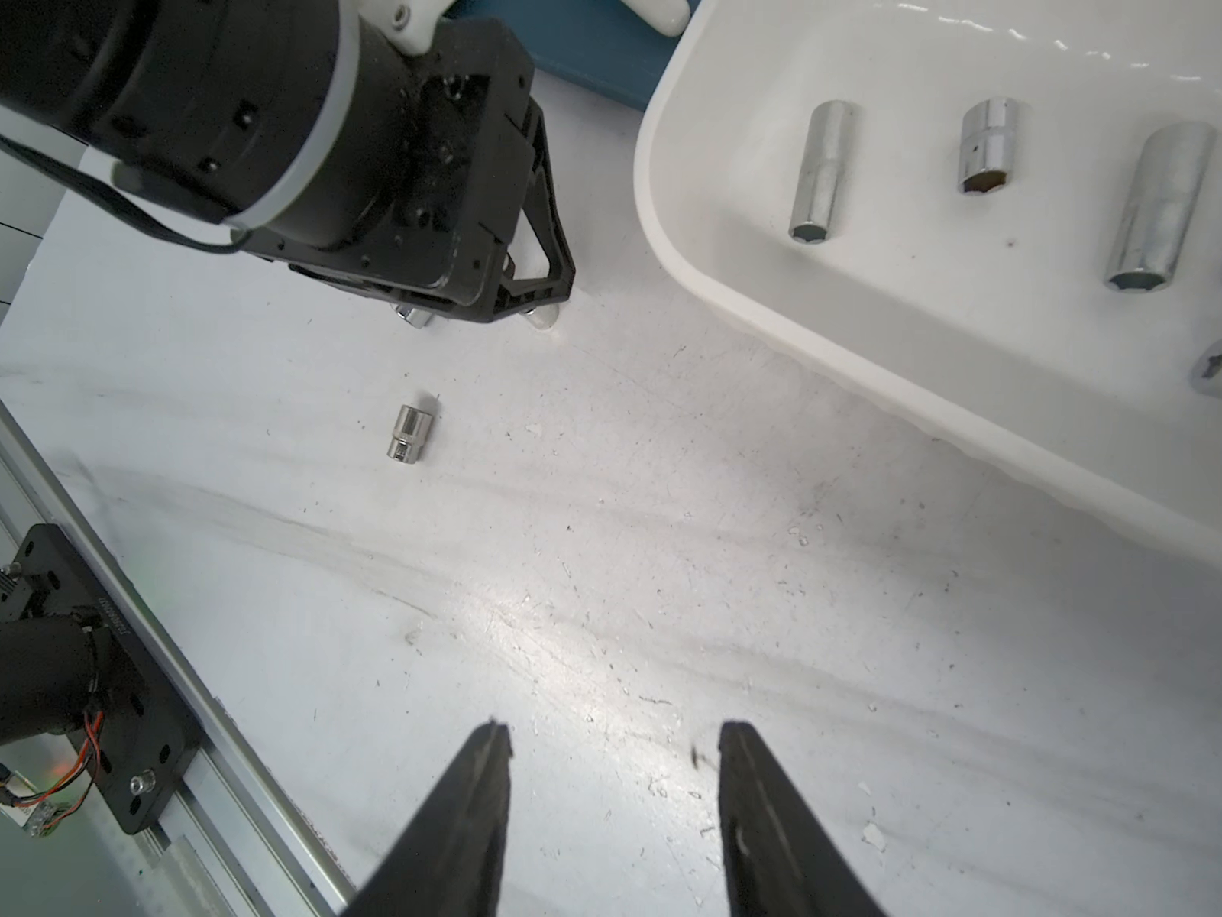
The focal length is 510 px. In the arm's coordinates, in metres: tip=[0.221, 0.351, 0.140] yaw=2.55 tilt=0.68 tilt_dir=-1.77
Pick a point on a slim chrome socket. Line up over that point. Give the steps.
Slim chrome socket: pixel (1180, 147)
Spot straight below the gripper: (708, 638)
Offset right in the image ~ 0.164 m
Offset up in the image ~ 0.162 m
Image right, in the arm's axes = (cos(yaw), sin(yaw)) = (cos(2.55), sin(2.55)) = (-0.830, 0.558)
Image up, in the arm's axes = (-sin(yaw), cos(yaw)) = (-0.558, -0.830)
Move = offset right * image right + offset up * image up = 0.164 * (-0.830, 0.558) + 0.162 * (-0.558, -0.830) = (-0.227, -0.043) m
New position = tip + move = (0.221, 0.351) + (-0.227, -0.043) = (-0.006, 0.308) m
Length of the move = sqrt((-0.227)**2 + (-0.043)**2) = 0.231 m
Lined up to begin with (within 0.02 m)? 0.231 >= 0.02, so no
